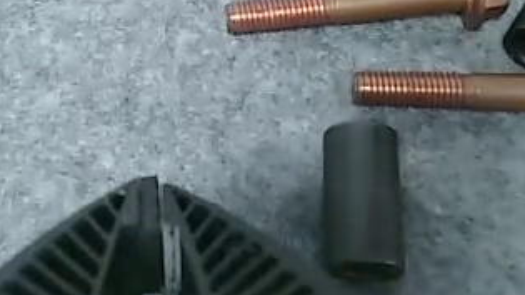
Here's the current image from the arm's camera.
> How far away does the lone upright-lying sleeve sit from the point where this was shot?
Estimated at 0.141 m.
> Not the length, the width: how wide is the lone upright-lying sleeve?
Just about 0.015 m.
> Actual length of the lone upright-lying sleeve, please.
I'd say 0.029 m.
